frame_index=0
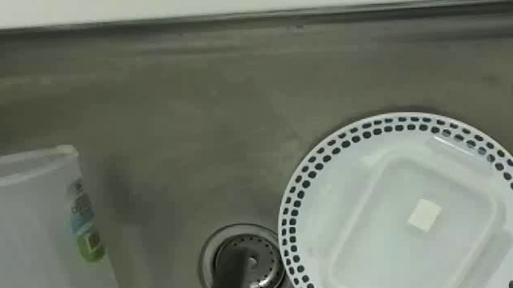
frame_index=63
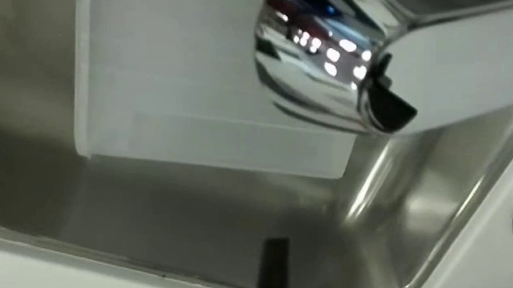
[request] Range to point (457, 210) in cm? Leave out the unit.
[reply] 44.2
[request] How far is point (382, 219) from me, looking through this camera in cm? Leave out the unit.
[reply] 53.8
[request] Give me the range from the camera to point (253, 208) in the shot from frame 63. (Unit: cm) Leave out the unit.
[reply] 56.7
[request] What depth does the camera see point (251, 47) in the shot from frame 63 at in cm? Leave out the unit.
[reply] 42.5
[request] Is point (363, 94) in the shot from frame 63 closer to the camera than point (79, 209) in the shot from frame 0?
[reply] Yes.
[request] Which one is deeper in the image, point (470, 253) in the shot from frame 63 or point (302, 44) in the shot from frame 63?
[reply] point (470, 253) in the shot from frame 63
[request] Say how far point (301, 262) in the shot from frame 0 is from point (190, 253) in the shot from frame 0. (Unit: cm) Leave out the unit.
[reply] 13.1
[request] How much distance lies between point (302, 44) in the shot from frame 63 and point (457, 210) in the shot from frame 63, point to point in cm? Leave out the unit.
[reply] 32.1
